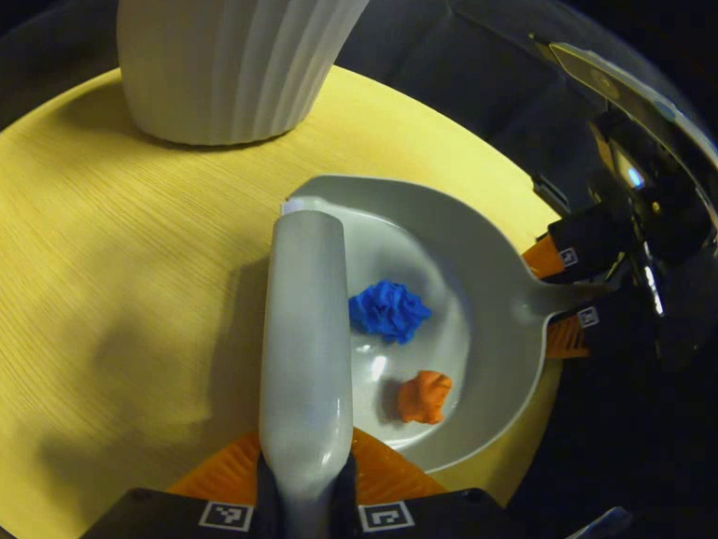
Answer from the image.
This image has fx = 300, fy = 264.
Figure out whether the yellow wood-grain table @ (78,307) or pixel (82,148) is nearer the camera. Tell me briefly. The yellow wood-grain table @ (78,307) is closer to the camera.
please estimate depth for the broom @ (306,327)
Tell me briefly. The broom @ (306,327) sits about 11.8 centimeters away.
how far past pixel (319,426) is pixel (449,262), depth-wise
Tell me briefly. 12.0 centimeters behind.
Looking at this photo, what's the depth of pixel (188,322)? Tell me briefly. 16.3 centimeters, roughly.
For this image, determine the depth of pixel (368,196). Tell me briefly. I'd estimate 19.0 centimeters.
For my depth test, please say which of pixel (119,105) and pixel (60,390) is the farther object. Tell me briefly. Pixel (119,105) is the farther one.
